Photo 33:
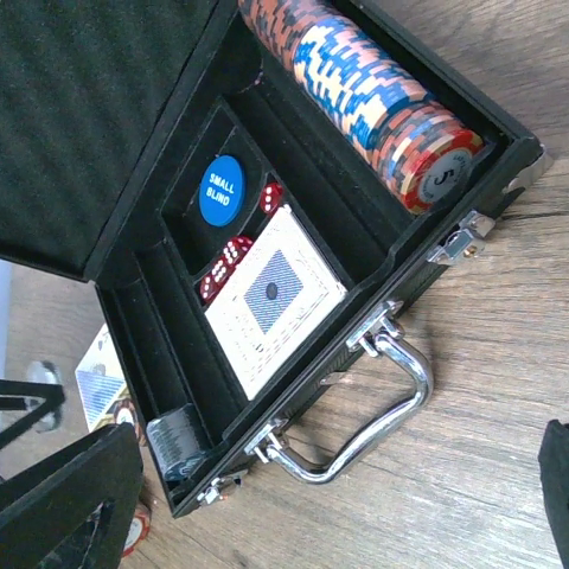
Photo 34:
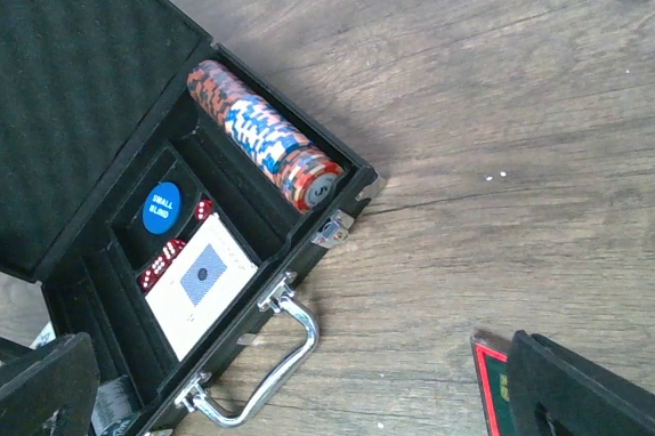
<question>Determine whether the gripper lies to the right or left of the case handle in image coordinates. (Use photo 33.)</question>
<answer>left</answer>
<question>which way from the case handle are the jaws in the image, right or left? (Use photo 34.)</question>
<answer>right</answer>
